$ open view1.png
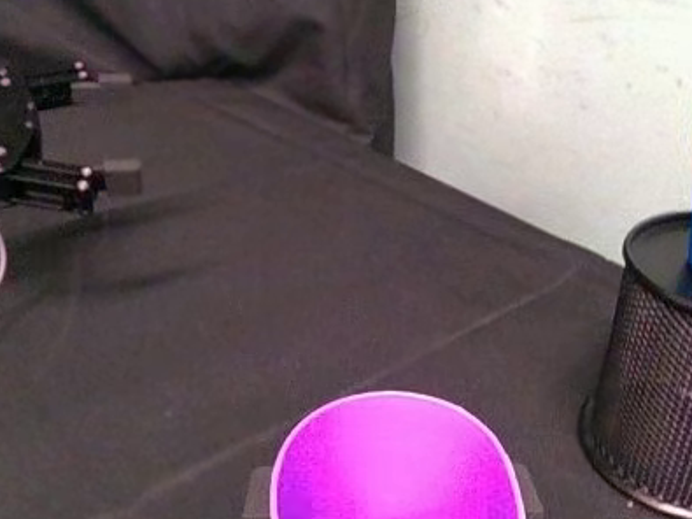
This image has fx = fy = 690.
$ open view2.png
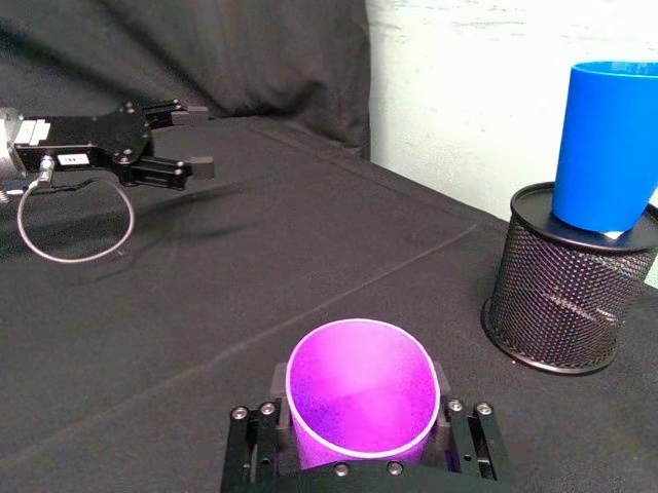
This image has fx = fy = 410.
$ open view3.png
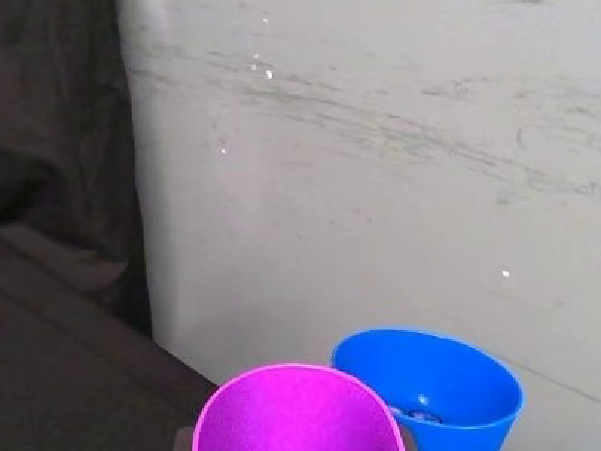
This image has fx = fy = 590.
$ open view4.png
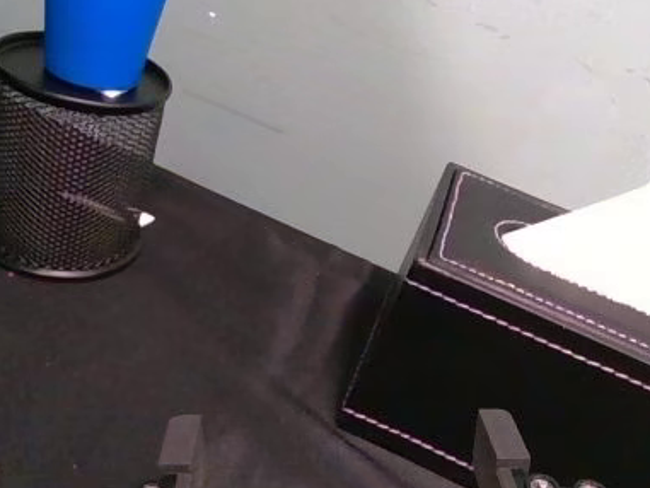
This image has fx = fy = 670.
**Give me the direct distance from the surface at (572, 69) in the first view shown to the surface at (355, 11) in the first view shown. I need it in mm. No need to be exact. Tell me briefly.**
roughly 254 mm

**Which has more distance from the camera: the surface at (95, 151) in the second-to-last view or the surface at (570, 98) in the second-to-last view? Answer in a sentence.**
The surface at (95, 151) in the second-to-last view is the more distant one.

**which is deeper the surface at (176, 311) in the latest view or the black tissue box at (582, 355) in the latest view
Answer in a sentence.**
The more distant is the surface at (176, 311) in the latest view.

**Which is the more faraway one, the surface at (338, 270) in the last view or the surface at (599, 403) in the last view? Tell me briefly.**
the surface at (338, 270) in the last view

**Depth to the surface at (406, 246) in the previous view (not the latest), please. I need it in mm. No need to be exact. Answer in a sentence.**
It's 641 mm away.

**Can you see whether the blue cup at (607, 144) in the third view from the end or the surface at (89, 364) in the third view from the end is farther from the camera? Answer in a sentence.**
It would be the surface at (89, 364) in the third view from the end.

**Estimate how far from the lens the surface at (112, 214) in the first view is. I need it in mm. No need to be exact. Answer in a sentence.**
I'd say 520 mm.

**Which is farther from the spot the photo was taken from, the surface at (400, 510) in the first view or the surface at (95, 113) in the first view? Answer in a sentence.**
It would be the surface at (95, 113) in the first view.

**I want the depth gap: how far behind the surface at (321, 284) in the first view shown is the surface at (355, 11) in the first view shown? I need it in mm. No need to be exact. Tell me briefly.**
Around 367 mm deeper.

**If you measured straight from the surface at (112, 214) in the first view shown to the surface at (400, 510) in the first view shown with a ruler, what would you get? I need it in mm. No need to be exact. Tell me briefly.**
About 407 mm.

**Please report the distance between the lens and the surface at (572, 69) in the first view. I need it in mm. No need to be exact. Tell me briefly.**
About 768 mm.

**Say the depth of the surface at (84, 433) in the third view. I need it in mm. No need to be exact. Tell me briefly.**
Maybe 401 mm.

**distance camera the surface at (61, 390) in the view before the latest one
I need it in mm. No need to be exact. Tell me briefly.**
Roughly 441 mm from the viewpoint.

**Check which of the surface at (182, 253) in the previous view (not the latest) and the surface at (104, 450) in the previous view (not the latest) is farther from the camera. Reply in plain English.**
The surface at (182, 253) in the previous view (not the latest), I'd say.

